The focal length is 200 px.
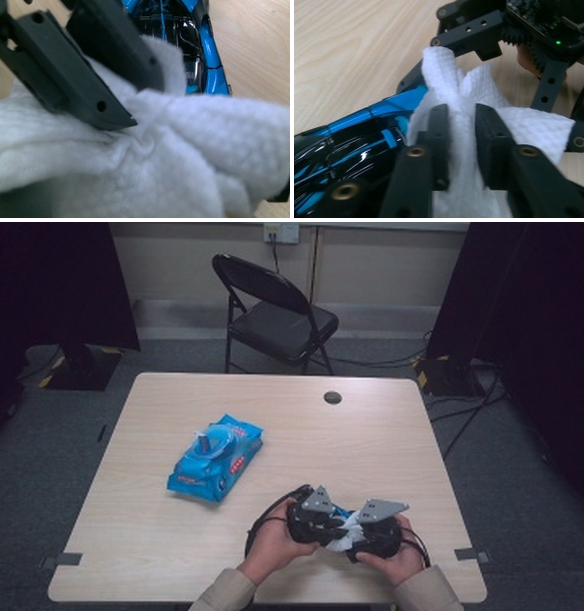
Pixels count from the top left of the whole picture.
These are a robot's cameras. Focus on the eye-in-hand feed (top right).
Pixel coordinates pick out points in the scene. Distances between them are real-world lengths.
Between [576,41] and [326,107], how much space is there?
0.526 feet

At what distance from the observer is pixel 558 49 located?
0.10 m

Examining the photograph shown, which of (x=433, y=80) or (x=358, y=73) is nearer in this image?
(x=433, y=80)

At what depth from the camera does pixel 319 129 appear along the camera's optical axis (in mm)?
109

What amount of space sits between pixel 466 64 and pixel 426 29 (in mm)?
63

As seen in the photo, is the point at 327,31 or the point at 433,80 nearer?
the point at 433,80

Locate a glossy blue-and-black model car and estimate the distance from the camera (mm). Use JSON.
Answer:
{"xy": [341, 145], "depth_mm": 98}

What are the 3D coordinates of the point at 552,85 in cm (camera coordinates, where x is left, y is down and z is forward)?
(-5.8, -1.2, 9.9)

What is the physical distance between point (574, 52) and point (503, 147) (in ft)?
0.23

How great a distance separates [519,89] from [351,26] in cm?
17.8

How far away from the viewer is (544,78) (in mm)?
101

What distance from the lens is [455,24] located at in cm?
14.0

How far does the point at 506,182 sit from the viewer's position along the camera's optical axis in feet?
0.22

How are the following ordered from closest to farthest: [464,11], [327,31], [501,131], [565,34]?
1. [501,131]
2. [565,34]
3. [464,11]
4. [327,31]

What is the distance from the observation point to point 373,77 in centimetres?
16.8

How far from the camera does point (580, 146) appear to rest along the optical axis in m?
0.08

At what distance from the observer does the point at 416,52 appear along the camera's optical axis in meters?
0.19

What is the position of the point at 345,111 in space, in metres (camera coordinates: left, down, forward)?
(0.069, 0.002, 0.146)
